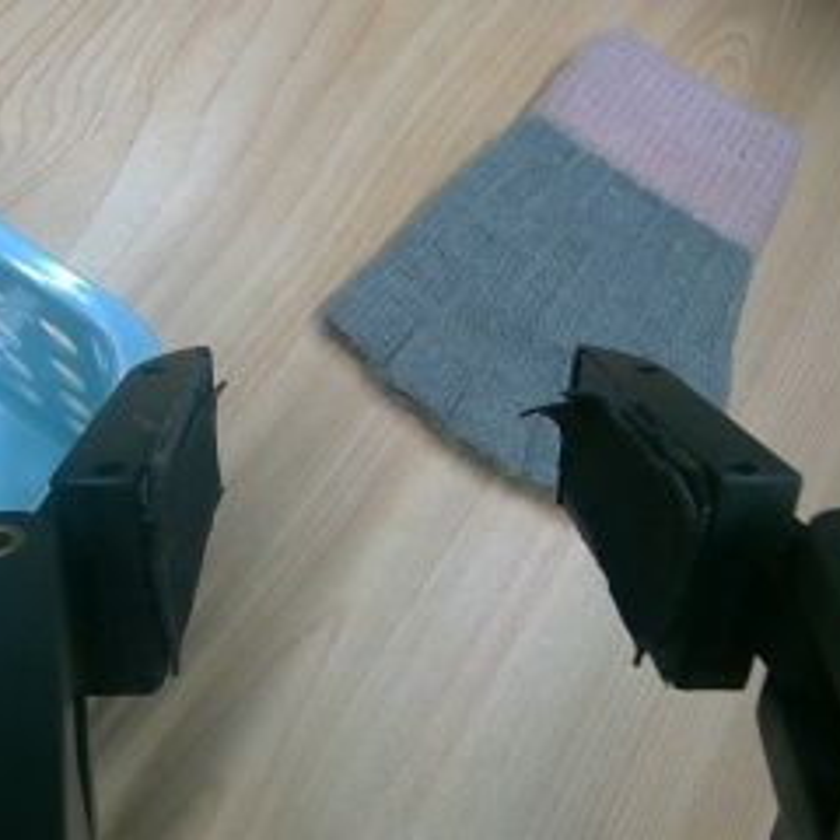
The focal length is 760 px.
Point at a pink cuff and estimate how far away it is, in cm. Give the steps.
Pixel: (712, 152)
Endpoints: (569, 65), (781, 195)
Apparent size = √((781 - 569)² + (195 - 65)²) = 249 px
Real size ≈ 8.6 cm
Distance from the camera = focal length × real size / apparent size = 760 × 8.6 / 249 = 26.2 cm
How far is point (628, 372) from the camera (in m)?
0.10
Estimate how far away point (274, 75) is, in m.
0.24
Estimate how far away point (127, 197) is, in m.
0.21
